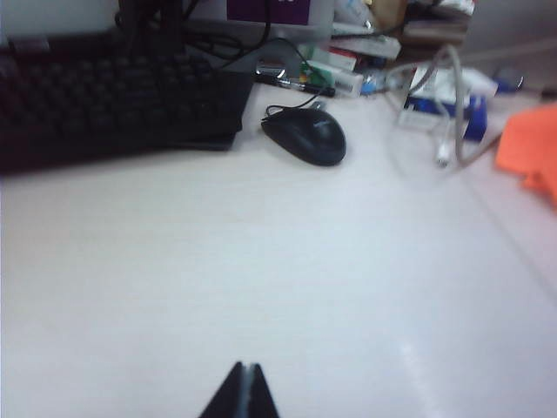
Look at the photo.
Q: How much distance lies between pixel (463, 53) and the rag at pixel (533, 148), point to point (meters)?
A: distance from pixel (463, 53) to the rag at pixel (533, 148) is roughly 0.253 m
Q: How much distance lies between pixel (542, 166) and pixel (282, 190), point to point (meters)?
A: distance from pixel (542, 166) to pixel (282, 190) is roughly 0.258 m
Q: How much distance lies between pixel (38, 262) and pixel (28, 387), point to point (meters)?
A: distance from pixel (38, 262) to pixel (28, 387) is roughly 0.097 m
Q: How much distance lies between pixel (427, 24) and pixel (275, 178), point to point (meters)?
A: distance from pixel (427, 24) to pixel (275, 178) is roughly 0.420 m
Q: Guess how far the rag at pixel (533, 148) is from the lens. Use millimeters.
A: The estimated depth of the rag at pixel (533, 148) from the camera is 409 mm.
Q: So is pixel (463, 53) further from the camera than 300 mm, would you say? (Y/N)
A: Y
